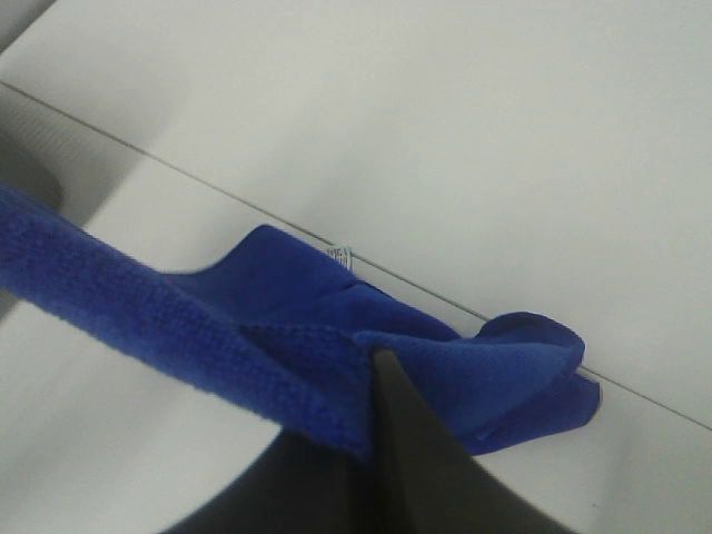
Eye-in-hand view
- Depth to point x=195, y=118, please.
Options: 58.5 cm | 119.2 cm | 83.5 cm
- 58.5 cm
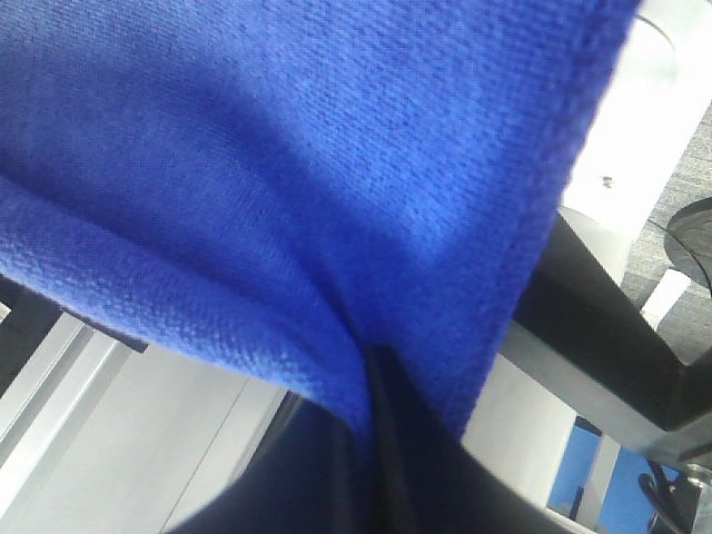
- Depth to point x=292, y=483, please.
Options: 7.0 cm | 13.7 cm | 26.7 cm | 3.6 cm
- 7.0 cm
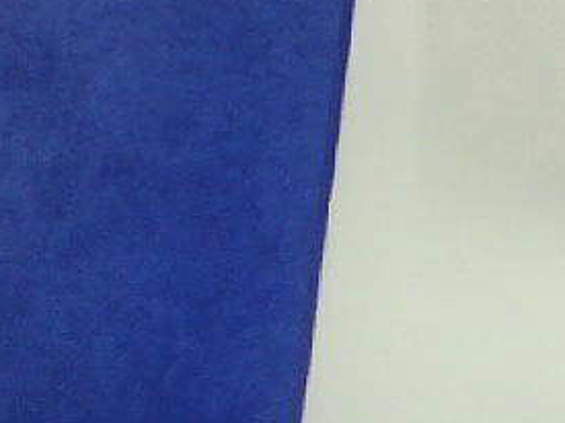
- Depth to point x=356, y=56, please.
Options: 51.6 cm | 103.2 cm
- 51.6 cm
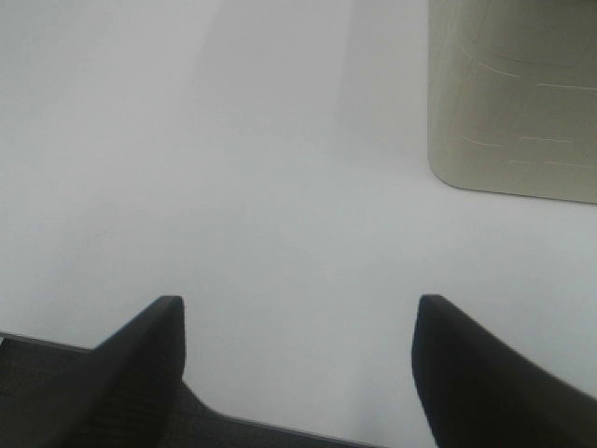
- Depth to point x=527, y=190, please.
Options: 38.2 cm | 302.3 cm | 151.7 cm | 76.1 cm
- 38.2 cm
